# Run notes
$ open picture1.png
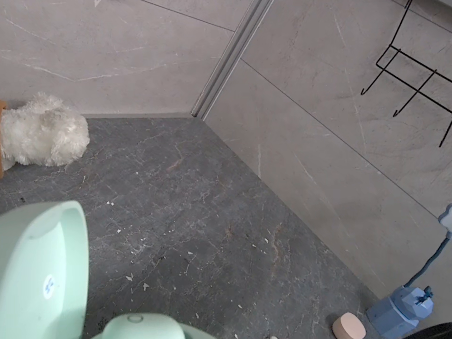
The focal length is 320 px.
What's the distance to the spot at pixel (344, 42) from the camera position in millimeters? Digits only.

800

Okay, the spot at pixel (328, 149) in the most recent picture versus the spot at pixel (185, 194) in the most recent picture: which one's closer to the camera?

spot at pixel (185, 194) in the most recent picture

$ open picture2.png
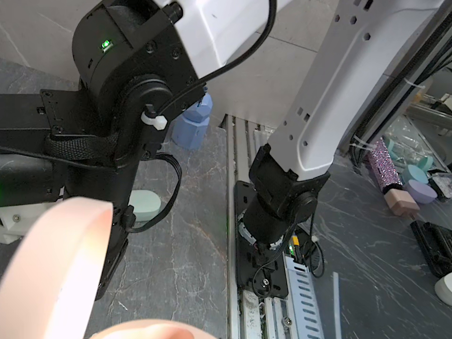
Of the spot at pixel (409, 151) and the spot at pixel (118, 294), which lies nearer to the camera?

spot at pixel (118, 294)

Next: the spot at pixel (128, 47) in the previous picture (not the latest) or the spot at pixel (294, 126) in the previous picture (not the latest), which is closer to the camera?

spot at pixel (128, 47) in the previous picture (not the latest)

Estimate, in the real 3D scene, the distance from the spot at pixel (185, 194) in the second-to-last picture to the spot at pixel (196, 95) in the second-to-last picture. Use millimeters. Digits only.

399

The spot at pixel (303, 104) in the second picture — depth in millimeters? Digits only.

372

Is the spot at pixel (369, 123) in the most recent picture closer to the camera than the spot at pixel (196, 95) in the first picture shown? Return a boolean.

true

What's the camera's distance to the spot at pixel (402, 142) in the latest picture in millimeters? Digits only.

929

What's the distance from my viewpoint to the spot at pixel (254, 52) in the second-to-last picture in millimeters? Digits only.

906

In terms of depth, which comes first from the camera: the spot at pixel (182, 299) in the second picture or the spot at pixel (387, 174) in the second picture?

spot at pixel (182, 299) in the second picture

